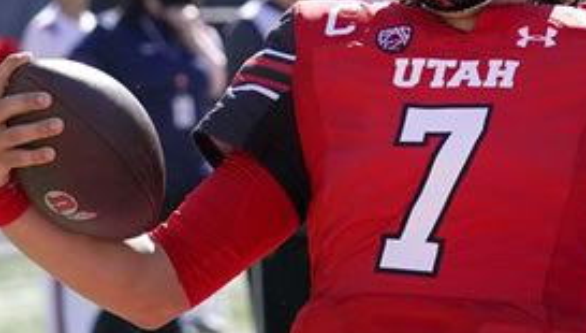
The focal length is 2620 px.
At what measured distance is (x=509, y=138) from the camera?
375 cm

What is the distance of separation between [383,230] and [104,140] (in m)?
0.42

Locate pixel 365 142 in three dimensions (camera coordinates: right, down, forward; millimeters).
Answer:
(107, -34, 3829)

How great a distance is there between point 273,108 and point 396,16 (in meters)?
0.23

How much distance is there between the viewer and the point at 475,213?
3.72 meters

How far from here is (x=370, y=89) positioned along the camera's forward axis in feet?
12.6

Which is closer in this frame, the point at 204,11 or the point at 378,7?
the point at 378,7

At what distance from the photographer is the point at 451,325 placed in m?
3.69

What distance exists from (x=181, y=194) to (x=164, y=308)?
540 cm

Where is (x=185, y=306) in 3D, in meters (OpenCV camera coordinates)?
(-0.16, 0.21, 3.95)

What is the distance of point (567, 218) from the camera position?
3743mm

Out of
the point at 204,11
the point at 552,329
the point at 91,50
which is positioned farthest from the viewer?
the point at 204,11

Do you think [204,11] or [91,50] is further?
[204,11]

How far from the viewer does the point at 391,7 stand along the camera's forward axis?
398 cm

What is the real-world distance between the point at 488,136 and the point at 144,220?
521 mm

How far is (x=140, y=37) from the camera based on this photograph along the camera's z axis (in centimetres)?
988

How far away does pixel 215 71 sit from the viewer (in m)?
10.4

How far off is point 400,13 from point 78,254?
610 millimetres

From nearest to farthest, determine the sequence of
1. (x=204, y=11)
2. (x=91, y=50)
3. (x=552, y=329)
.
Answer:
(x=552, y=329), (x=91, y=50), (x=204, y=11)

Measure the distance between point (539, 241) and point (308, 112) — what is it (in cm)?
42

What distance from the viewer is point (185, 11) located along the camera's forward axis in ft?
33.0

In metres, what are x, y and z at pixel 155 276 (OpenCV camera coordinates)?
(-0.20, 0.16, 3.90)
